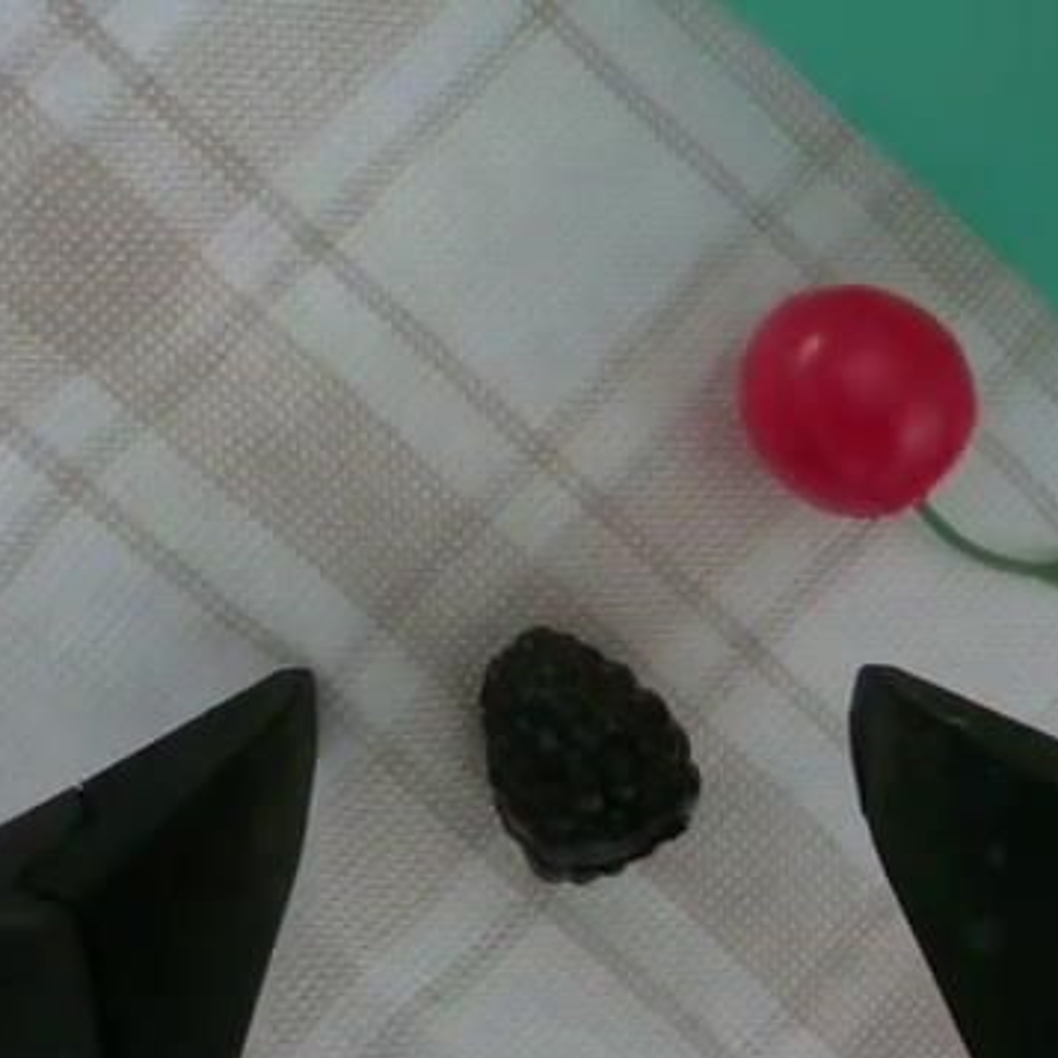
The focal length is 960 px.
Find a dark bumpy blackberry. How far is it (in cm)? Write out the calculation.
Position in the image: (591, 754)
Endpoints: (510, 645), (642, 856)
Size in pixels = sqrt((642 - 510)^2 + (856 - 645)^2) = 249 px
True size ≈ 2.6 cm
Distance from the camera = focal length * true size / size in pixels = 960 * 2.6 / 249 = 10.0 cm
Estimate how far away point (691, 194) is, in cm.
11.6
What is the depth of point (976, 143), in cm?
10.5
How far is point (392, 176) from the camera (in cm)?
11.3
